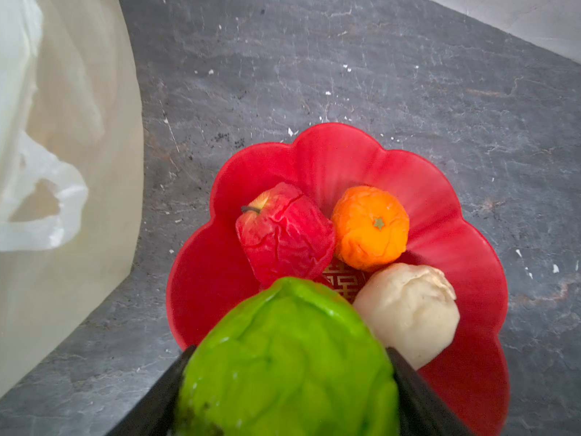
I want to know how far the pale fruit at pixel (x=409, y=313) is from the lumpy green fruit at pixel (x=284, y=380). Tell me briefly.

About 12.8cm apart.

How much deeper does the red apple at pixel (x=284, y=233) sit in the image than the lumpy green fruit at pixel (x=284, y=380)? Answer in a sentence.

That's about 9.4cm.

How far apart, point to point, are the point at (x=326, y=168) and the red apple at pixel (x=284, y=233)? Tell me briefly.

roughly 10.3cm

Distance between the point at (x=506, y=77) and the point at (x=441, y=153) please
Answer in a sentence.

It's about 20.8cm.

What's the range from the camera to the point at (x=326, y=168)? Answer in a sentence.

It's roughly 23.5cm from the lens.

